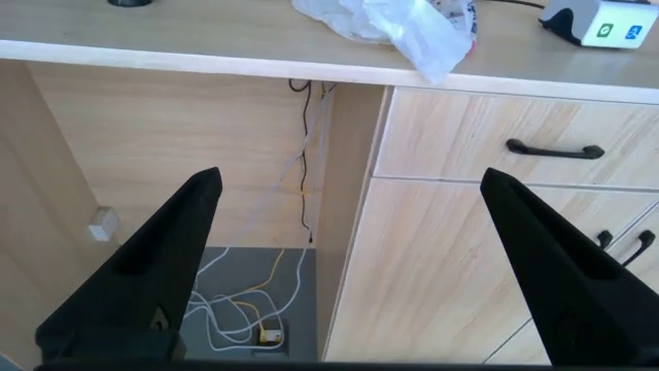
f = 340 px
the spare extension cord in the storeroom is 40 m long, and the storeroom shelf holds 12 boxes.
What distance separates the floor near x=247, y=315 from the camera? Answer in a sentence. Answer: Measured from the camera, the floor near x=247, y=315 is 111.8 cm away.
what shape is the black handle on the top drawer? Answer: it's a long, thin bar with wider, rounded ends.
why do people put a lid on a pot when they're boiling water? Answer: a lid keeps the heat in, so the water boils faster.
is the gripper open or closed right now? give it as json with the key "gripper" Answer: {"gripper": "open"}
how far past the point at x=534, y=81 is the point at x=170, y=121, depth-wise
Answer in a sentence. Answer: Depth-wise, the point at x=170, y=121 exceeds the point at x=534, y=81 by 54.8 cm.
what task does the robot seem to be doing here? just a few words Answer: unclear, nothing's being held yet
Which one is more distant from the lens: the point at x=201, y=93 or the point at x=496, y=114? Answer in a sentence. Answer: Of the point at x=201, y=93 and the point at x=496, y=114, the camera is farther from the point at x=201, y=93.
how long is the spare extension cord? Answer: the spare extension cord is 40 m long.
